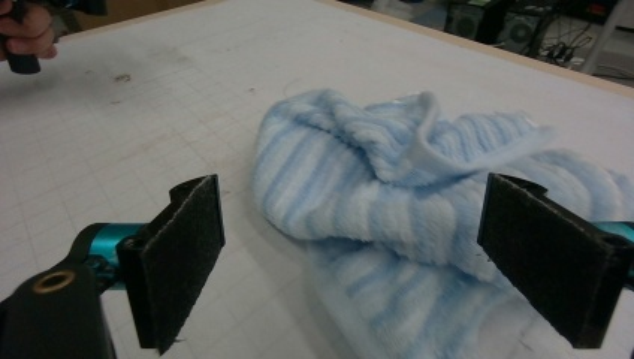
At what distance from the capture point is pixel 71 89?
35.1 cm

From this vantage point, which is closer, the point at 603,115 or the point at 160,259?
the point at 160,259

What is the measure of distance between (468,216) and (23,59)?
41.3 centimetres

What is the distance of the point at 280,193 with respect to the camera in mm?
196

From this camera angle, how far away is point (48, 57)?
13.02 inches

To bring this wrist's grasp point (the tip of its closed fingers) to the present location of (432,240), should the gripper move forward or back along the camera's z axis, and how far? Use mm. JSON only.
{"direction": "forward", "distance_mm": 33}

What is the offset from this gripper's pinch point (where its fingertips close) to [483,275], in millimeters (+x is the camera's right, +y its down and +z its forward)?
(63, 35, 26)

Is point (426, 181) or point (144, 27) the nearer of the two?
point (426, 181)

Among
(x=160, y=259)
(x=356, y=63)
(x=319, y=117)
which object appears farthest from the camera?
(x=356, y=63)

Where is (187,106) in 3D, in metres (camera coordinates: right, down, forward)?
(-0.125, -0.070, 0.314)

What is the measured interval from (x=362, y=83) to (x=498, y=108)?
0.131 m

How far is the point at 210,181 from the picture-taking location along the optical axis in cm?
9.7

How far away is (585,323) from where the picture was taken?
0.210 ft

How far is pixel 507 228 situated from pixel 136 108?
33.4cm

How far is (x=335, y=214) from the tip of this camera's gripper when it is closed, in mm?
51

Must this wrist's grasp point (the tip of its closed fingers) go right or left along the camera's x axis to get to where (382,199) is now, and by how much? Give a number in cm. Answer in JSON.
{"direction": "right", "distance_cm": 2.4}

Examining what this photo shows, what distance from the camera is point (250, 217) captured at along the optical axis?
21.1 cm

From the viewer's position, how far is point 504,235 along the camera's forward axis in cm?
8.7

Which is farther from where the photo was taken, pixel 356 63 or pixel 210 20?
pixel 210 20

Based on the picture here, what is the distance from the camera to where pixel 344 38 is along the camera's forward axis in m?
0.428

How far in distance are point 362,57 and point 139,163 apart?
0.265 meters

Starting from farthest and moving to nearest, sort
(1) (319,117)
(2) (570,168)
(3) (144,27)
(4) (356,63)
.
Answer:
(3) (144,27)
(4) (356,63)
(1) (319,117)
(2) (570,168)

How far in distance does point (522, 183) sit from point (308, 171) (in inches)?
5.19

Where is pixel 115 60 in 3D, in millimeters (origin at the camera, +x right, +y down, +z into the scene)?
(-250, -147, 401)

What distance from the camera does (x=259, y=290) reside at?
0.570 ft

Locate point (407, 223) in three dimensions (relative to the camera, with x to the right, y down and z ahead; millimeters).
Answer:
(41, 20, 148)

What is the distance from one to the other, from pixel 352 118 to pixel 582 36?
7.515 ft
